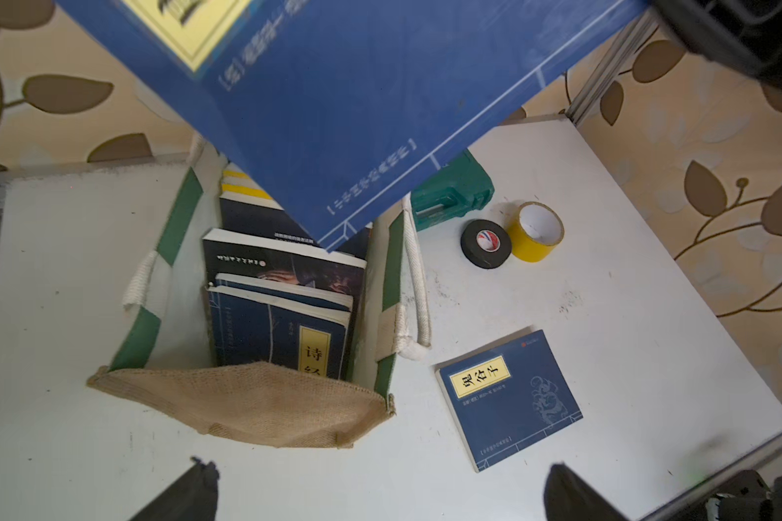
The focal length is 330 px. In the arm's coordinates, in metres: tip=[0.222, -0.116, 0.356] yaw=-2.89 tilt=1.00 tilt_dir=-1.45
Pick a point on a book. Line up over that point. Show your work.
Book: at (509, 397)
Where the gripper would land: (325, 494)
Error right in the image ~ 0.248 m
Error up in the image ~ 0.111 m
Image right, in the arm's axes = (cos(yaw), sin(yaw)) = (cos(-2.89), sin(-2.89)) = (-0.969, -0.249)
Image up, in the arm's axes = (-sin(yaw), cos(yaw)) = (0.249, -0.969)
Move = error right * image right + error up * image up = 0.248 * (-0.969, -0.249) + 0.111 * (0.249, -0.969) = (-0.213, -0.169) m
Goal = tip + move = (0.222, -0.116) + (-0.213, -0.169) = (0.009, -0.285) m
Length of the move = sqrt((-0.213)**2 + (-0.169)**2) = 0.272 m
Already lined up (within 0.02 m)? 0.272 >= 0.02, so no
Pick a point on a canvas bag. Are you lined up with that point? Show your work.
Canvas bag: at (259, 403)
Where the gripper would land: (325, 494)
Error right in the image ~ -0.061 m
Error up in the image ~ 0.054 m
Image right, in the arm's axes = (cos(yaw), sin(yaw)) = (cos(-2.89), sin(-2.89)) = (-0.969, -0.249)
Image up, in the arm's axes = (-sin(yaw), cos(yaw)) = (0.249, -0.969)
Move = error right * image right + error up * image up = -0.061 * (-0.969, -0.249) + 0.054 * (0.249, -0.969) = (0.073, -0.037) m
Goal = tip + move = (0.222, -0.116) + (0.073, -0.037) = (0.295, -0.153) m
Length of the move = sqrt(0.073**2 + (-0.037)**2) = 0.082 m
Lined up (within 0.02 m)? 0.082 >= 0.02, so no
